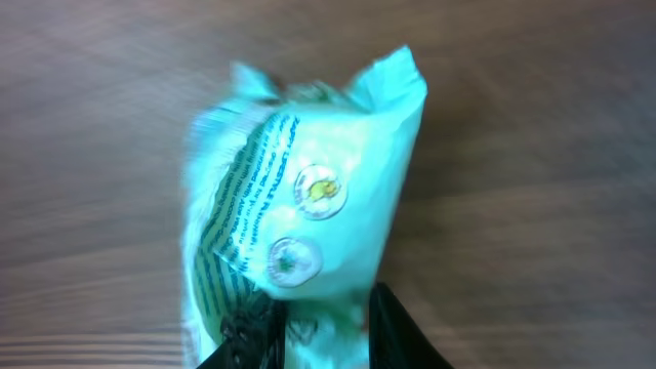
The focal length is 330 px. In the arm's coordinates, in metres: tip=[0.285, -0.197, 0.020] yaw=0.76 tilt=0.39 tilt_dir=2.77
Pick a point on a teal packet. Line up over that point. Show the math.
Teal packet: pixel (299, 158)
Where the gripper would land: (325, 302)
Gap right in the picture ≈ -0.006 m
Gap up in the picture ≈ 0.042 m
Picture right, in the arm's axes = (cos(yaw), sin(yaw)) = (cos(0.76), sin(0.76)) = (0.725, 0.689)
Picture up, in the arm's axes = (-sin(yaw), cos(yaw)) = (-0.689, 0.725)
Move = gap right × picture right + gap up × picture up = -0.006 × (0.725, 0.689) + 0.042 × (-0.689, 0.725) = (-0.033, 0.026) m
Goal = tip + move = (0.285, -0.197) + (-0.033, 0.026) = (0.252, -0.171) m
Length of the move = √((-0.033)² + 0.026²) = 0.042 m
Lined up already (within 0.02 m)? 0.042 ≥ 0.02, so no
